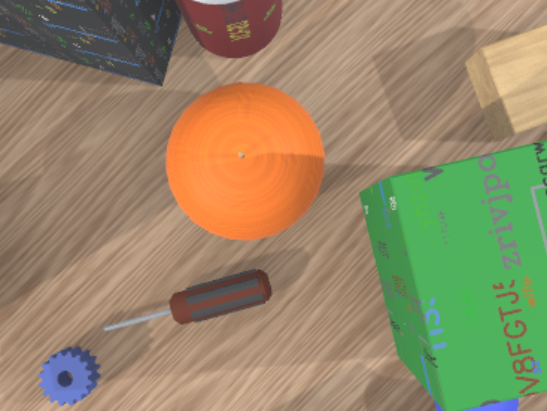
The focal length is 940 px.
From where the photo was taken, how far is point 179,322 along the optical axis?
0.500 m

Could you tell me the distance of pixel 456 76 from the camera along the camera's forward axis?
1.687 ft

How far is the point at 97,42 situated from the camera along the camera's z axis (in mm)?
412

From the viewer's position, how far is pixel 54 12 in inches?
14.25

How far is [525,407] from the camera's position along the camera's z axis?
1.672ft

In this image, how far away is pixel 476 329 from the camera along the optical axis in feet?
1.154
